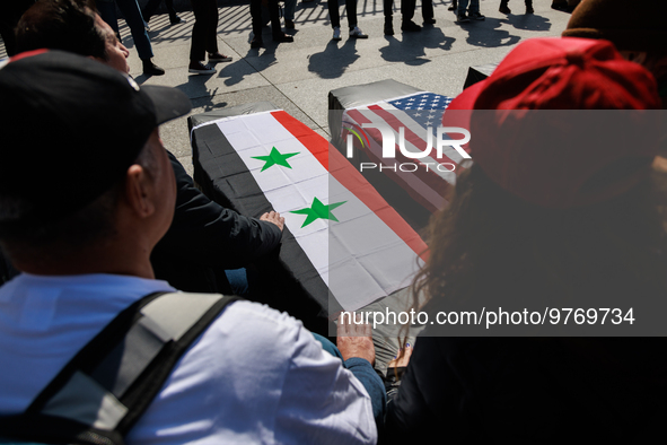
The american flag @ [415, 141] and the green star on flag @ [318, 211]: distance?
It's about 0.68 meters.
What is the real-world size of the green star on flag @ [318, 211] at its longest?
I'd guess 0.22 meters.
